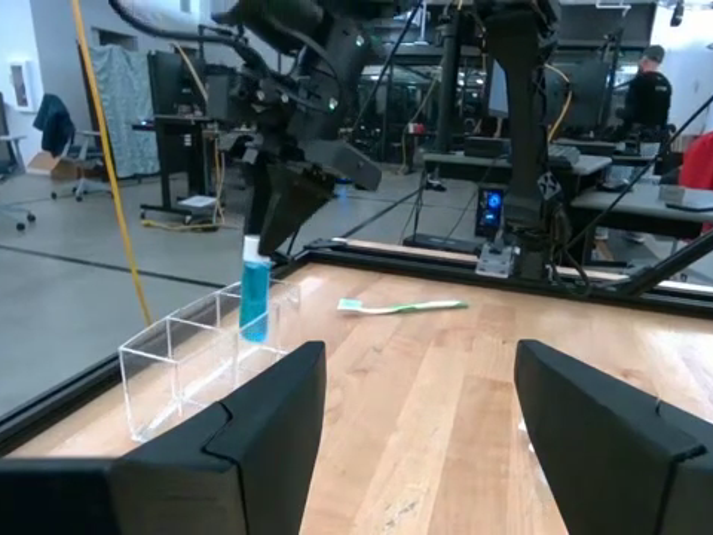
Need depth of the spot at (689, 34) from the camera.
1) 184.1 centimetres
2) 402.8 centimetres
2

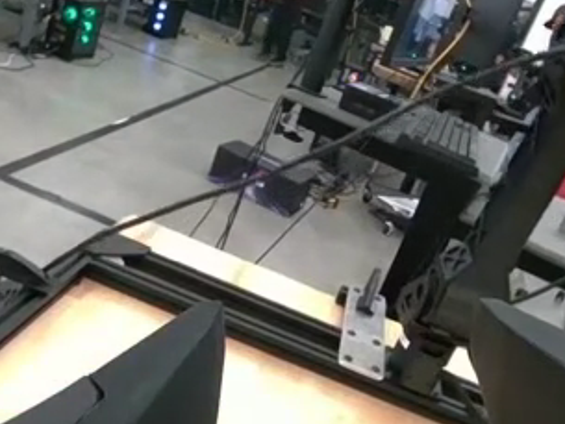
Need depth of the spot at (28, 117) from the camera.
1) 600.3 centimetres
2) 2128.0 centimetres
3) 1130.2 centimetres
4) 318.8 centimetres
4

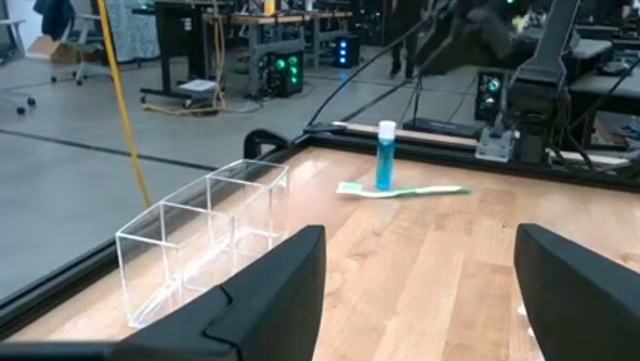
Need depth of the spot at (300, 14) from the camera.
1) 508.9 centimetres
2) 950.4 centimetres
1

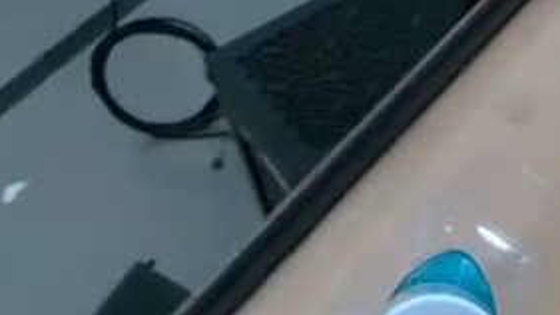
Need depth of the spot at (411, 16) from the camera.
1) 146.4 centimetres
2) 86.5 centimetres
2

